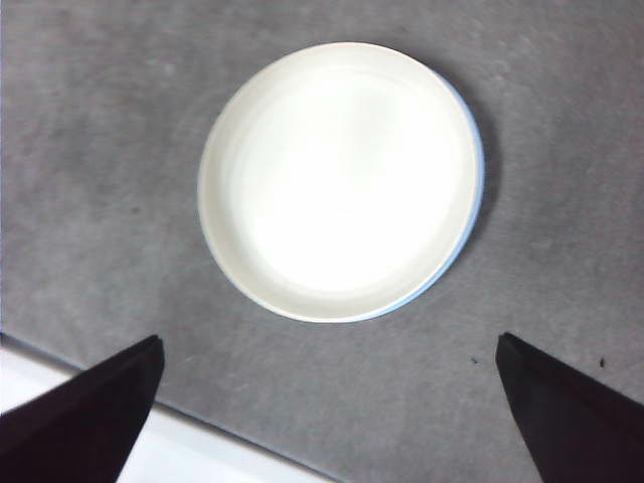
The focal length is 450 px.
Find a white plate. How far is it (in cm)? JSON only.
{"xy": [340, 173], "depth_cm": 34.8}
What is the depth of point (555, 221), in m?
0.298
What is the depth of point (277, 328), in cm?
35.9
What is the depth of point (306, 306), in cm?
33.1
